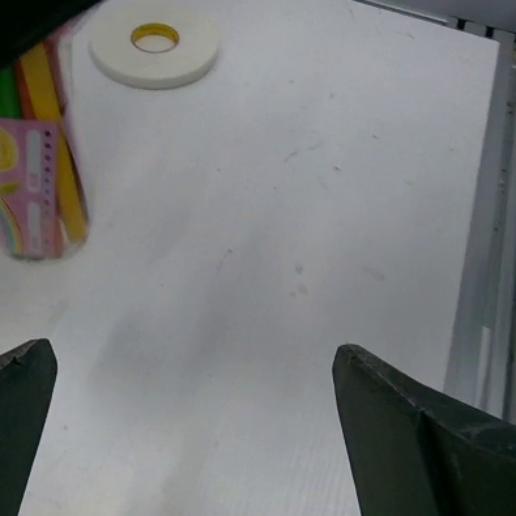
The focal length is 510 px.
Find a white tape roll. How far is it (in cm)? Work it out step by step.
Position in the image: (154, 42)
Opposite edges: (90, 45), (218, 45)
Span in pixels = 218 − 90 = 128 px
True span ≈ 11.0 cm
Depth = focal length × true span ÷ span in pixels = 510 × 11.0 ÷ 128 = 43.8 cm
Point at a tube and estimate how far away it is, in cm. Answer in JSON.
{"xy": [26, 161], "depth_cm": 19.5}
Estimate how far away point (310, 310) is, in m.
0.330
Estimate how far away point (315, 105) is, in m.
0.427
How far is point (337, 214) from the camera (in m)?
0.370
